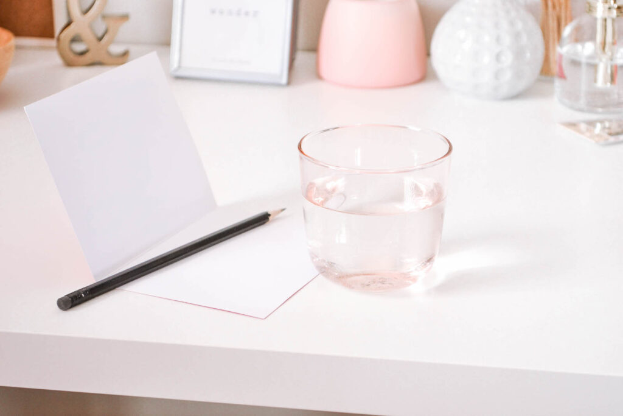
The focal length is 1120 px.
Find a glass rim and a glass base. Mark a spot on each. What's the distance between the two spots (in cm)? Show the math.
Glass rim: at (376, 170), depth ~ 63.0 cm
Glass base: at (372, 277), depth ~ 64.5 cm
Offset across the image ~ 6.1 cm
Depth offset = 64.5 - 63.0 = 1.5 cm
Distance = sqrt(offset across the image**2 + depth offset**2) = sqrt(6.1**2 + 1.5**2) = 6.3 cm
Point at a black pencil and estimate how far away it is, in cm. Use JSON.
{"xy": [162, 260], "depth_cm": 67.9}
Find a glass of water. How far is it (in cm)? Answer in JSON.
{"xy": [374, 203], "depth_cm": 64.9}
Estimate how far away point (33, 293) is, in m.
0.65
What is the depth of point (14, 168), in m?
0.84
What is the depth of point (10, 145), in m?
0.89
